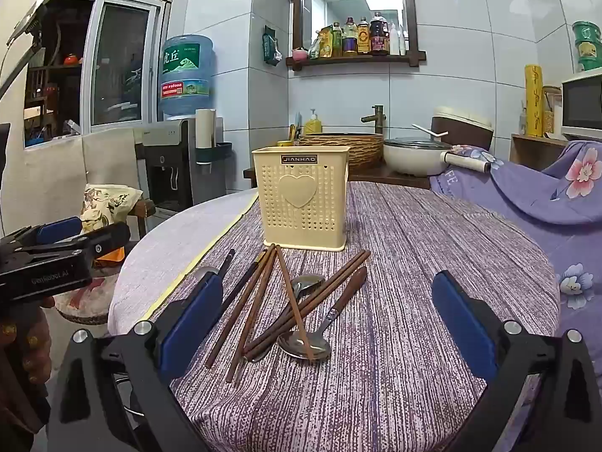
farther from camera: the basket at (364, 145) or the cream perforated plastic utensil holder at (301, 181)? The basket is deeper.
